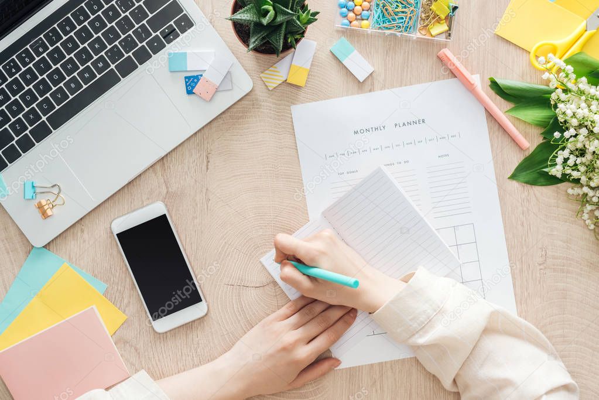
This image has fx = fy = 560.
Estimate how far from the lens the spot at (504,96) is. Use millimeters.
632 mm
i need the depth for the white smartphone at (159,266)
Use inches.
24.7 in
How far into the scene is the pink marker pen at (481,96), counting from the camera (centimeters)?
62.5 cm
